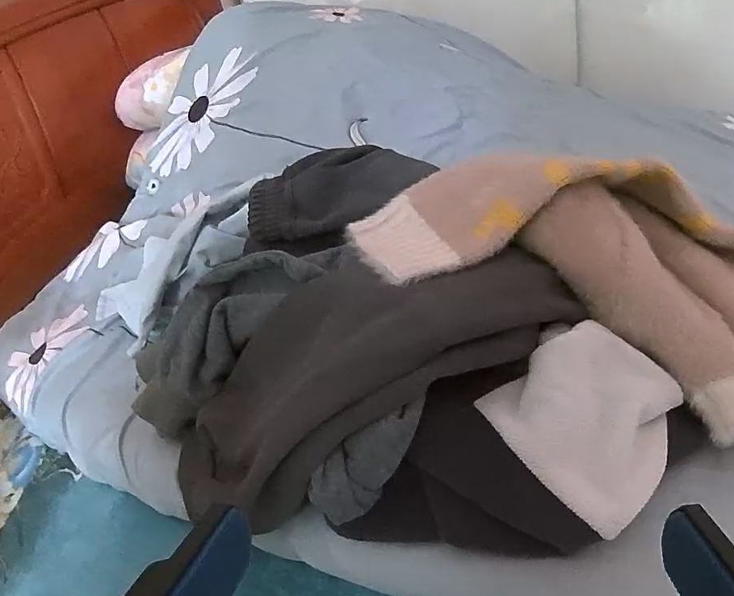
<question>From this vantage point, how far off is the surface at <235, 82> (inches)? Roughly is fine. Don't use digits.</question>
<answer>thirty inches</answer>
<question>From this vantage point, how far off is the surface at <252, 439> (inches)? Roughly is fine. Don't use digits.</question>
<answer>eleven inches</answer>
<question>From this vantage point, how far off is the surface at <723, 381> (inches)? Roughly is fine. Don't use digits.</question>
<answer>ten inches</answer>
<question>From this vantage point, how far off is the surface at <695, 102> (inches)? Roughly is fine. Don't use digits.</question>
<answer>forty-two inches</answer>
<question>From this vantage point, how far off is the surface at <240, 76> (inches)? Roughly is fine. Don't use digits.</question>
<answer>thirty inches</answer>
